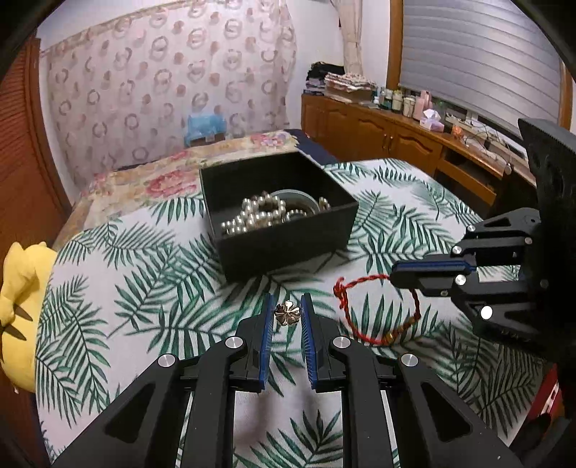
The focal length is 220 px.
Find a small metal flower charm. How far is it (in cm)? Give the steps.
Position in the image: (287, 312)
Edges: (283, 302), (292, 324)
Size in pixels = √((292 - 283)² + (324 - 302)²) = 24 px
Actual size ≈ 1.4 cm
Distance from the camera = focal length · actual size / size in pixels = 220 · 1.4 / 24 = 12.8 cm
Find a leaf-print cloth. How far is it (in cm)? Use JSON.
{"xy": [136, 288], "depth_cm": 18.0}
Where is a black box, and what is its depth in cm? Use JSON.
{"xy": [248, 254], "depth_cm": 17.3}
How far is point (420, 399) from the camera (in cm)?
4.6
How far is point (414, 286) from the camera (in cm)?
13.1
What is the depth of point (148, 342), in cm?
14.5
